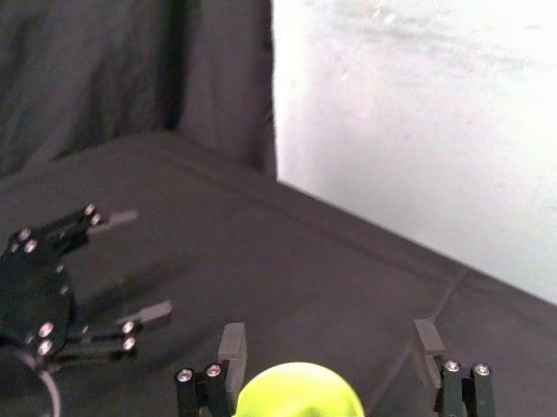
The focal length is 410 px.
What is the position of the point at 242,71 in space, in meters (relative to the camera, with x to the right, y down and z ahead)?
(-0.065, -0.250, 0.750)

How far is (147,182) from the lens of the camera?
0.599m

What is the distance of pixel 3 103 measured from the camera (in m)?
0.592

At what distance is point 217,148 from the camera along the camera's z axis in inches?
34.39

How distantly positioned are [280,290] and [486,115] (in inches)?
16.81

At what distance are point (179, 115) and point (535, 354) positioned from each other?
2.307 ft

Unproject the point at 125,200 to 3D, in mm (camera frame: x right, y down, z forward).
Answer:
(-204, -11, 560)

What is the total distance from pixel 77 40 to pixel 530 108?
0.661m

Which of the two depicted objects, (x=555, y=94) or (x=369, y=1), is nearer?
(x=555, y=94)

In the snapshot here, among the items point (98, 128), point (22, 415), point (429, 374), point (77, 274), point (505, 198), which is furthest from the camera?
point (98, 128)

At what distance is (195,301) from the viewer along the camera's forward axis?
404mm

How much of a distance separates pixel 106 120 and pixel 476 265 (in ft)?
2.265

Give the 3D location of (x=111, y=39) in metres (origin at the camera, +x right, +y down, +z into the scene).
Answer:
(-0.258, -0.263, 0.643)

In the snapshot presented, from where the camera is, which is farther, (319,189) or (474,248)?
(319,189)

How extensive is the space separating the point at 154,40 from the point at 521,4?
54.9cm

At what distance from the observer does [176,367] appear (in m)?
0.344

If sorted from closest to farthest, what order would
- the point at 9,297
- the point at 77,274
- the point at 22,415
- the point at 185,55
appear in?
the point at 9,297
the point at 22,415
the point at 77,274
the point at 185,55

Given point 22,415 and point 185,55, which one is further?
point 185,55

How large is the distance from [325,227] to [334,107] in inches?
15.39

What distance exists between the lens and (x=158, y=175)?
0.615 metres

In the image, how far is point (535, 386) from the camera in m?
0.311

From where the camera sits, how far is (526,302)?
0.378 meters

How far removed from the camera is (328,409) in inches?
8.63
